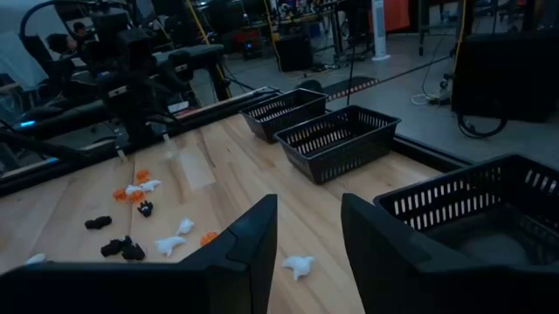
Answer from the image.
Distance from the spot at [383, 75] to the spot at [394, 230] (m)? A rough figure will do. Answer in a sentence.
Answer:
distance from the spot at [394, 230] to the spot at [383, 75] is roughly 3.6 m
How far away from the viewer does the spot at [383, 75] sit (m)? A rough figure will do. Answer in a sentence.
Answer:
Along the camera's viewing axis, the spot at [383, 75] is 3.4 m out.
Tell me how far into the scene the spot at [223, 19] sits, measured from the camera. In m, please. A rough figure will do. Answer in a sentence.
Answer:
From where the picture was taken, the spot at [223, 19] is about 4.6 m away.
